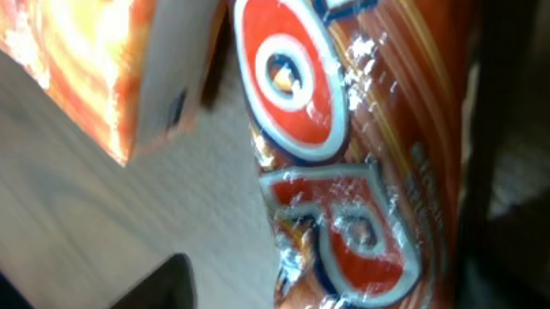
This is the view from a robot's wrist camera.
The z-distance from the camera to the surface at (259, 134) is 76 mm.
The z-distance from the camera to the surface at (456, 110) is 61 mm.
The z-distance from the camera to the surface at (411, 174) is 63 mm.
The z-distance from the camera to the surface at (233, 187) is 131 mm.
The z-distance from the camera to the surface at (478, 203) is 86 mm.
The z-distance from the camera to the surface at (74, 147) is 181 mm.
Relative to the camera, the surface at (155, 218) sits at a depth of 168 mm.
